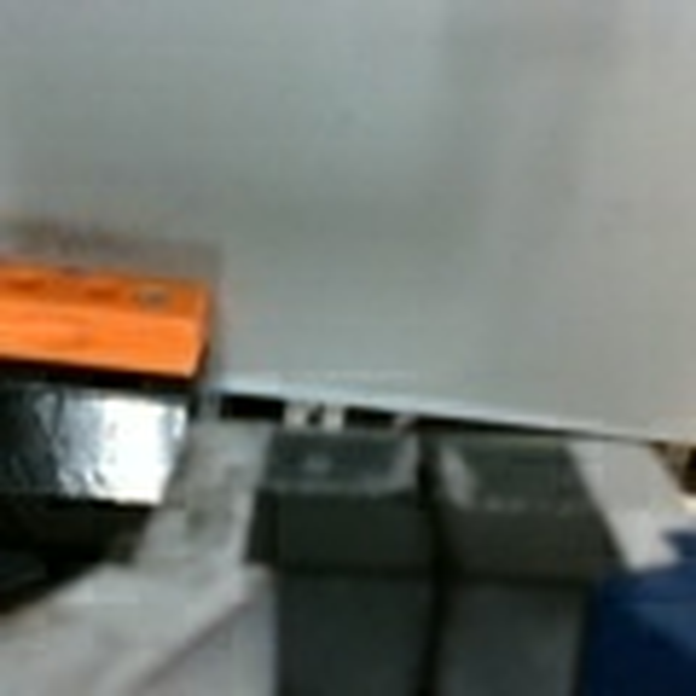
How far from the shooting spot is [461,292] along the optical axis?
7.58 inches

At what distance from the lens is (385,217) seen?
0.601 feet

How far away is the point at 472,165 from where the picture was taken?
0.581 feet

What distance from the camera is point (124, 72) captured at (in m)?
0.169

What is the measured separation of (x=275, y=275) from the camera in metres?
0.190

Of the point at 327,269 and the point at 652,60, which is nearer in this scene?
the point at 652,60

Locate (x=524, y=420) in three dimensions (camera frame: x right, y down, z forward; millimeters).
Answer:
(37, 10, 213)

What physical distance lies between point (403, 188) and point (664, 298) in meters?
0.063

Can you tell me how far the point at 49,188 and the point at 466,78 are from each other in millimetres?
87

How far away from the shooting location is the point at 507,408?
0.211 meters

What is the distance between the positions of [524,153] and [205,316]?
75 millimetres

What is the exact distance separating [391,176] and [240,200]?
3.2 centimetres

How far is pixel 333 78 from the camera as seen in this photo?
16.8 cm

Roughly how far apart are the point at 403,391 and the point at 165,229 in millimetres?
66

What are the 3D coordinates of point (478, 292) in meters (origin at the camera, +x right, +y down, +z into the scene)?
(0.023, -0.019, 0.193)

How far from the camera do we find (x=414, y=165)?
0.177m

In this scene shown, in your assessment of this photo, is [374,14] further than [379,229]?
No

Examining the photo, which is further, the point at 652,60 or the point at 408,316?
the point at 408,316

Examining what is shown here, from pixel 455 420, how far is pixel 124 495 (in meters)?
0.081

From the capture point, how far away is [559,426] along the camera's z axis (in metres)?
0.214

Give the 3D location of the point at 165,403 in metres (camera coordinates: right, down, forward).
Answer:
(-0.045, 0.005, 0.188)
